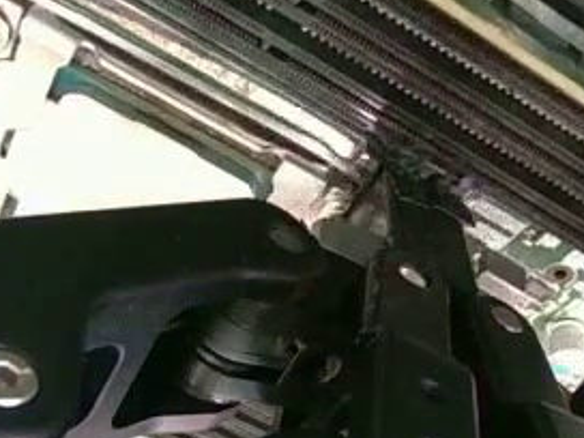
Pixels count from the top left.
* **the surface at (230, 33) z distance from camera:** 14.2 centimeters
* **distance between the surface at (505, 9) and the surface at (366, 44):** 2.3 centimeters
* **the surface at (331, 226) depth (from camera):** 13.6 centimeters
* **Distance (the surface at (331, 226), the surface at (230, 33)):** 3.6 centimeters
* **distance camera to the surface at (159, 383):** 10.7 centimeters
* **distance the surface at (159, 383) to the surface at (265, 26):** 6.2 centimeters
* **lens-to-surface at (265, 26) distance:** 13.9 centimeters
